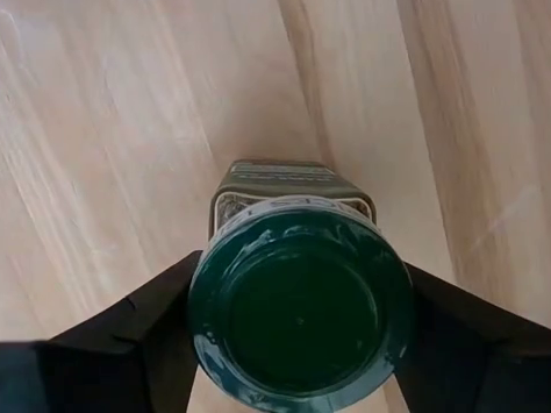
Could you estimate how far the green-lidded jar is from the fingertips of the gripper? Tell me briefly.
Around 35 millimeters, I'd say.
